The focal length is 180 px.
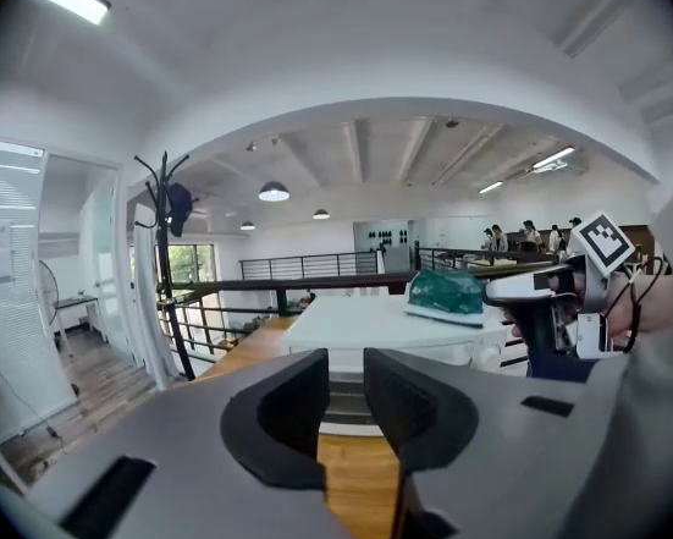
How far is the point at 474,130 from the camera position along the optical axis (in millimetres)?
2721

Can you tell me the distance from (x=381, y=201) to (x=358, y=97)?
5629mm

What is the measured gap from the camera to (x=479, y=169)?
4.275m

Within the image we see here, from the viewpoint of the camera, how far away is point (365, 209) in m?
6.317

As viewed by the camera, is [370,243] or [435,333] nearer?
[435,333]

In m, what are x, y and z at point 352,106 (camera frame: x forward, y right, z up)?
(0.975, 0.095, 1.094)

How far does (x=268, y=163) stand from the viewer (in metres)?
4.148

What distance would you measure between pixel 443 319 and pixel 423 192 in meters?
6.888

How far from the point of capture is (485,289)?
6.90 inches

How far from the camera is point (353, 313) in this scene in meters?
0.409

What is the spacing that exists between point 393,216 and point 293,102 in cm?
576.4

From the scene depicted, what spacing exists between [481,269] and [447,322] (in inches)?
38.12

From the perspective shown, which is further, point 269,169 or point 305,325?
point 269,169

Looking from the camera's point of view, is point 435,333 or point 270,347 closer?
point 435,333

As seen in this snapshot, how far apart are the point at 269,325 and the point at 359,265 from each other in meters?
6.276

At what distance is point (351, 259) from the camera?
7.121 m

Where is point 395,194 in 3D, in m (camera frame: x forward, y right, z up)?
(6.059, 2.090, 2.671)

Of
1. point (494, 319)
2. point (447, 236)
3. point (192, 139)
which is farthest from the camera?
point (447, 236)

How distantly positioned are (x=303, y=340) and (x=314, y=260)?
7.081 m

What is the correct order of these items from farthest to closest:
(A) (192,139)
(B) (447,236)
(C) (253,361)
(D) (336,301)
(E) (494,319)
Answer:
(B) (447,236) > (A) (192,139) > (C) (253,361) > (D) (336,301) > (E) (494,319)

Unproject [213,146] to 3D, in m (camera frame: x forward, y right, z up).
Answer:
(1.219, -1.072, 1.034)

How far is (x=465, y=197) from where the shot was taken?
18.290ft

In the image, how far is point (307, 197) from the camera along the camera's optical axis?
6.491m
